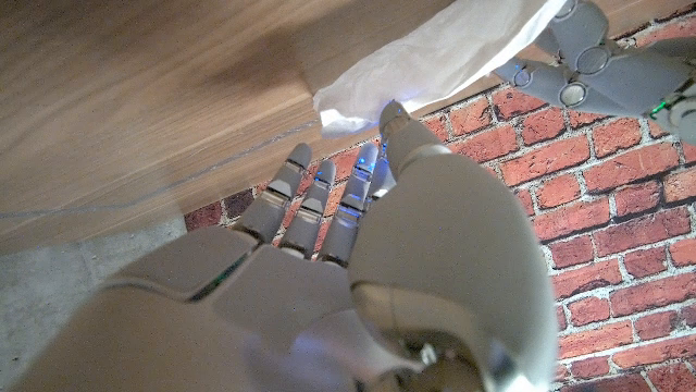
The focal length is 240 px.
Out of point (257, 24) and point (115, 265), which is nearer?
point (257, 24)

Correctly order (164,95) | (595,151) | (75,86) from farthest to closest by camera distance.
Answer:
(595,151)
(164,95)
(75,86)

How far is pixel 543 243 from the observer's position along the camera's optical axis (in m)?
0.544

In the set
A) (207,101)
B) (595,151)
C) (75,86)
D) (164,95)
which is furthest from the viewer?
(595,151)

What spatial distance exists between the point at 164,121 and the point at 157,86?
0.165 ft

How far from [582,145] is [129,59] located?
730 mm

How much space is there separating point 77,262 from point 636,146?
1163 millimetres

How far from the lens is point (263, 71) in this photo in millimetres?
182

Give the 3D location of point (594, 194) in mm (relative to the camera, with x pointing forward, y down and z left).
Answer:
(524, -21, -526)

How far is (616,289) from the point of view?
0.538m

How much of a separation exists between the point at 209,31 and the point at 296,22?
0.049 m

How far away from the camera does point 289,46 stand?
0.166 metres

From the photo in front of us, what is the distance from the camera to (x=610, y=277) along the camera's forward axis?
536 millimetres

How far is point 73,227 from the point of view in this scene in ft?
1.238

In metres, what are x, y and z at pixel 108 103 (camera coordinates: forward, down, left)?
(0.155, -0.060, 0.157)

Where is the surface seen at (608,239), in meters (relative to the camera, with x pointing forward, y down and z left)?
(0.528, 0.069, -0.561)

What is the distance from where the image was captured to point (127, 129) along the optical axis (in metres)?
0.187

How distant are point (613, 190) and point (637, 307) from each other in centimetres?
25.2

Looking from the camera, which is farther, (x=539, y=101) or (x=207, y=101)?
(x=539, y=101)

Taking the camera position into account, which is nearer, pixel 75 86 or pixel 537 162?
pixel 75 86

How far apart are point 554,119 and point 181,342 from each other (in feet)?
2.284

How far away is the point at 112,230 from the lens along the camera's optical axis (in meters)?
0.496

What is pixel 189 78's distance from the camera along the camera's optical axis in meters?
0.160
